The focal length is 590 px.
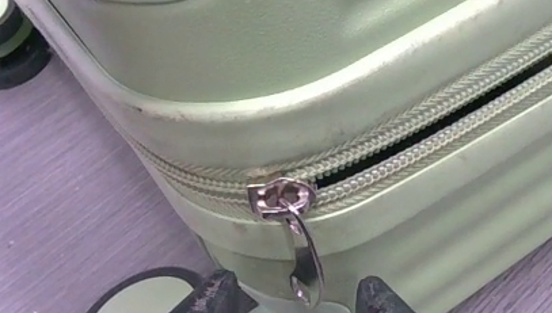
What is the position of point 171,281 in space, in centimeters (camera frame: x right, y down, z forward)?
(-3.9, 4.7, 21.8)

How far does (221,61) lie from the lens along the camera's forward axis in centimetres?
10.5

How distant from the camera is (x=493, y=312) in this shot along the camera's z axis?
0.227m

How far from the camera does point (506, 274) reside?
0.777 feet

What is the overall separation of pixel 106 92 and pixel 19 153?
0.891ft

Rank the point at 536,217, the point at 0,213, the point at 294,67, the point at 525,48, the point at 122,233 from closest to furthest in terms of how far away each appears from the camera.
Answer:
1. the point at 294,67
2. the point at 525,48
3. the point at 536,217
4. the point at 122,233
5. the point at 0,213

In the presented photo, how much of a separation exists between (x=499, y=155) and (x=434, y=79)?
3.6 centimetres

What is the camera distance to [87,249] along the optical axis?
301 millimetres

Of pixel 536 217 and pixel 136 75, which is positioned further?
pixel 536 217

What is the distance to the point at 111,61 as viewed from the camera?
11.7 cm

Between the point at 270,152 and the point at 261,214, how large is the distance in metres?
0.017

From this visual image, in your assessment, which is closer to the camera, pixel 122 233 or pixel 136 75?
pixel 136 75

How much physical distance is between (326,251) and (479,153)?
1.74 inches

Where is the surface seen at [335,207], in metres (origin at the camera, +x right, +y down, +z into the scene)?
(0.013, 0.012, 0.130)

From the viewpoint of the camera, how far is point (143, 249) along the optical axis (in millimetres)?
292

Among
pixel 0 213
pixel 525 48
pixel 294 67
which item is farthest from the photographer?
pixel 0 213

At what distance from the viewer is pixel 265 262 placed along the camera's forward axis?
148 mm

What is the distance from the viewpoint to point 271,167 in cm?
12.1

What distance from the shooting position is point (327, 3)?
0.102 metres

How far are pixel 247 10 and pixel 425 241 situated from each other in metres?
0.092

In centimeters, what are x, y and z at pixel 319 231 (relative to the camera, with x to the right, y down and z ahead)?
(1.0, 1.7, 13.2)

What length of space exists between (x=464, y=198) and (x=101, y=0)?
104 mm

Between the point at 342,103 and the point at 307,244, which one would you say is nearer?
the point at 342,103
